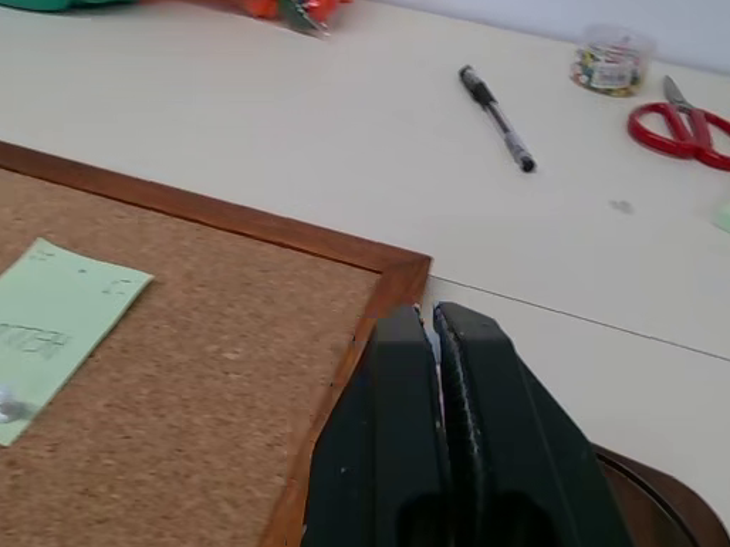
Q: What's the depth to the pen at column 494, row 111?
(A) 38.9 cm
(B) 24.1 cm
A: A
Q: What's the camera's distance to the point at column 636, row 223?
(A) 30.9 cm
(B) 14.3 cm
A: A
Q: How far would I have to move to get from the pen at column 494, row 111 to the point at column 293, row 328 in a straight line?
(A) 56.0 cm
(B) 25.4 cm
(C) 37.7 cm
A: B
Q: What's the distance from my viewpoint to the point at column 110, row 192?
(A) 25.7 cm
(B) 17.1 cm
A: A
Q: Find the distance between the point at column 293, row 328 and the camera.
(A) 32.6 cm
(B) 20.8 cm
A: B
